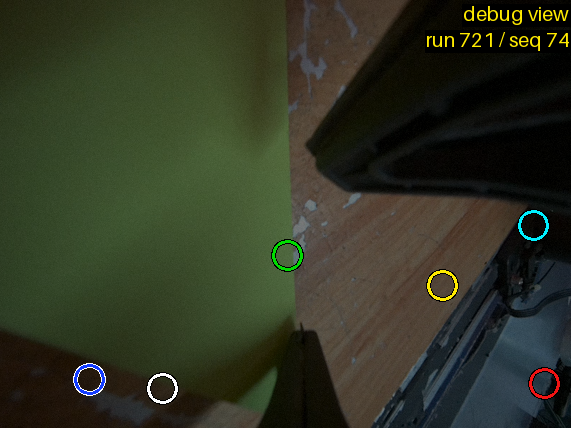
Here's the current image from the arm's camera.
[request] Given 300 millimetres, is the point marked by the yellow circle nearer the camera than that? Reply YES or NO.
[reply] YES
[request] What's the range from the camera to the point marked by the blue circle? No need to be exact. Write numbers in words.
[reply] seventy-three millimetres
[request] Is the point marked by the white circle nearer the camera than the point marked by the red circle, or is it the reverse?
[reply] the point marked by the white circle
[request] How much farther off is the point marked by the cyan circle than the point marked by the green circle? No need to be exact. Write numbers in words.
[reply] one hundred fifty-eight millimetres
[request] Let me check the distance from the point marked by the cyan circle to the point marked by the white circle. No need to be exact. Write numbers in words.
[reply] three hundred sixty-seven millimetres
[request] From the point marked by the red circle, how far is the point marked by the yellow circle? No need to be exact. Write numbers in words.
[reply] six hundred twenty-four millimetres
